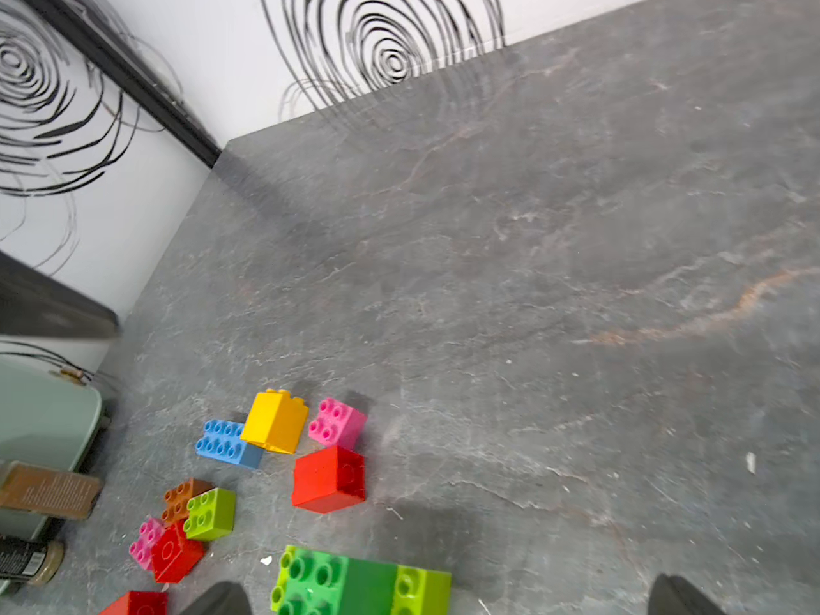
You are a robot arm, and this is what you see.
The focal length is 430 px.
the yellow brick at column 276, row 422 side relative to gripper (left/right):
left
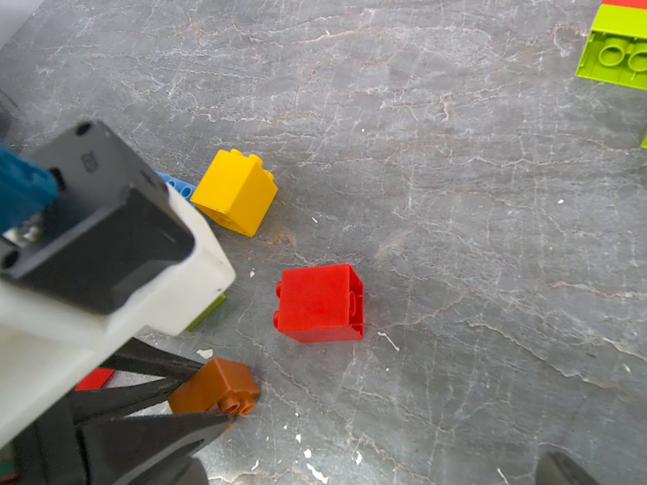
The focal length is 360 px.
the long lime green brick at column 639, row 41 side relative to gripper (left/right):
right
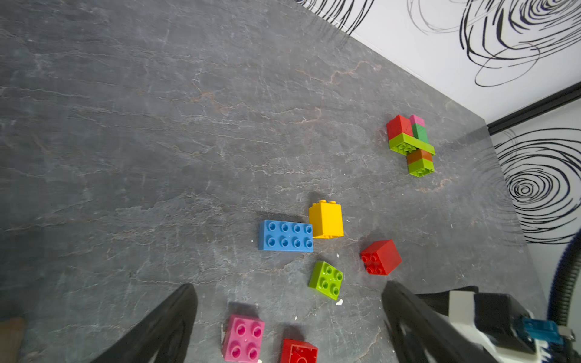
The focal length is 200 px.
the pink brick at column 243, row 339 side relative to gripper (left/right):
left
